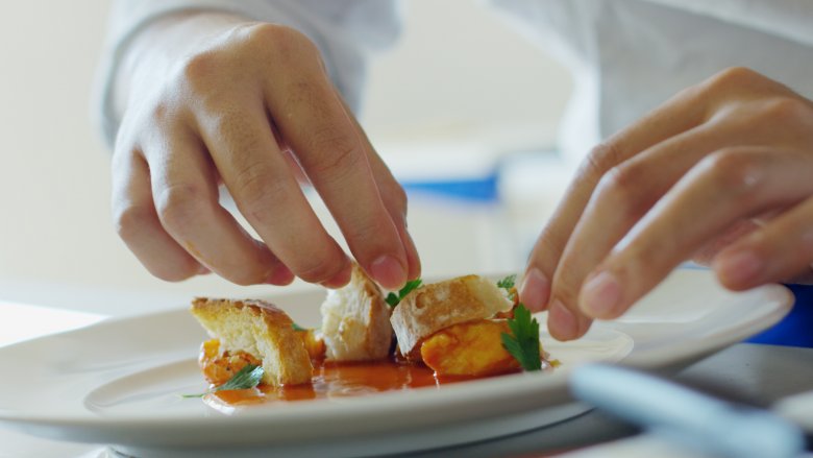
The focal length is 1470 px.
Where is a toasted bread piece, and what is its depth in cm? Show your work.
Location: (257, 336)
Opposite edges: (198, 297), (312, 372)
Size in pixels = √((312 − 198)² + (372 − 297)²) = 136 px
True size ≈ 5.1 cm
Depth = focal length × true size / size in pixels = 1470 × 5.1 / 136 = 55.1 cm
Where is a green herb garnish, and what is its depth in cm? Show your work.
Location: (238, 381)
Opposite edges: (182, 396), (264, 371)
Size in pixels = √((264 − 182)² + (396 − 371)²) = 86 px
True size ≈ 3.1 cm
Depth = focal length × true size / size in pixels = 1470 × 3.1 / 86 = 53.0 cm
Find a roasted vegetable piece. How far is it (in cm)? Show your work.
Location: (469, 350)
Opposite edges: (421, 352), (504, 348)
Size in pixels = √((504 − 421)² + (352 − 348)²) = 83 px
True size ≈ 2.9 cm
Depth = focal length × true size / size in pixels = 1470 × 2.9 / 83 = 51.4 cm
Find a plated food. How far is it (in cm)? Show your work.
Location: (369, 340)
Opposite edges: (200, 356), (538, 324)
Size in pixels = √((538 − 200)² + (356 − 324)²) = 340 px
True size ≈ 12.4 cm
Depth = focal length × true size / size in pixels = 1470 × 12.4 / 340 = 53.6 cm
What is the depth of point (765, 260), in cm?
46.2
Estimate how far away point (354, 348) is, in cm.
57.1
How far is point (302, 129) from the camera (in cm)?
55.3
